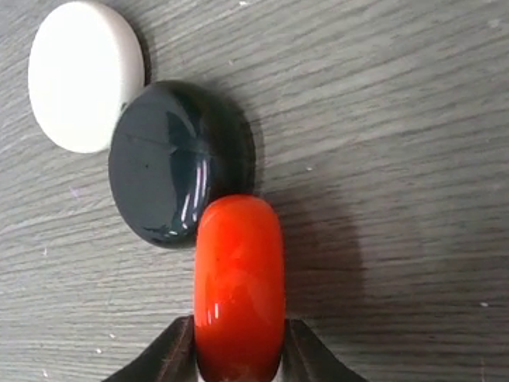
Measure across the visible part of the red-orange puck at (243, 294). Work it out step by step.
True size ≈ 2.0 cm
Edge pixels: (194, 294), (284, 294)
Size in the image = 284 − 194 = 90 px
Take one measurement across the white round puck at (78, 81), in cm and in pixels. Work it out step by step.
True size ≈ 5.0 cm
Edge pixels: (50, 138), (114, 11)
Size in the image = √((114 − 50)² + (138 − 11)²) = 142 px
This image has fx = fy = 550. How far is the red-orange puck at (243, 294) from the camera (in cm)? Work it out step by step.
Distance = focal length × true size / size in the image = 550 × 2.0 / 90 = 12.2 cm
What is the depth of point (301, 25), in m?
0.14
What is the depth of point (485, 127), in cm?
11.9
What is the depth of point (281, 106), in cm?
15.1
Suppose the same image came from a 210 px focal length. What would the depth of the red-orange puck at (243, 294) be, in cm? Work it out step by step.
Distance = focal length × true size / size in the image = 210 × 2.0 / 90 = 4.7 cm
